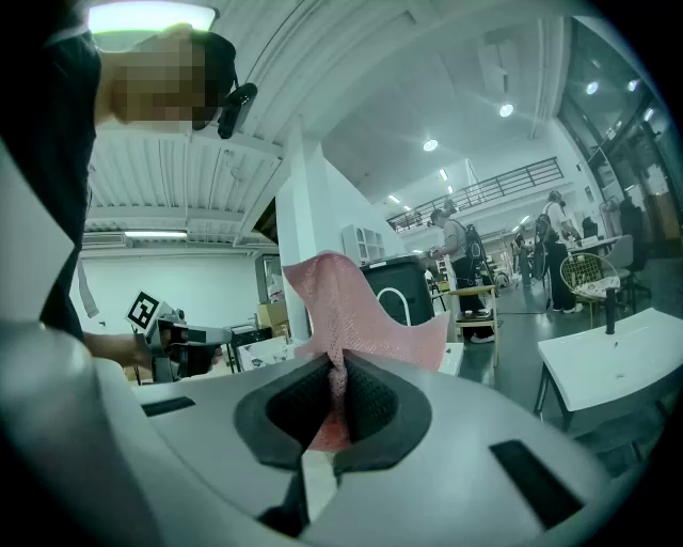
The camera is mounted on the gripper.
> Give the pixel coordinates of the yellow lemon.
Not in this picture
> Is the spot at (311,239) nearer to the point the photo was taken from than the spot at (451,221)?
Yes
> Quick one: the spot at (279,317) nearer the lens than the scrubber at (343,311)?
No
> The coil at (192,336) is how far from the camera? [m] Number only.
No coil in this image
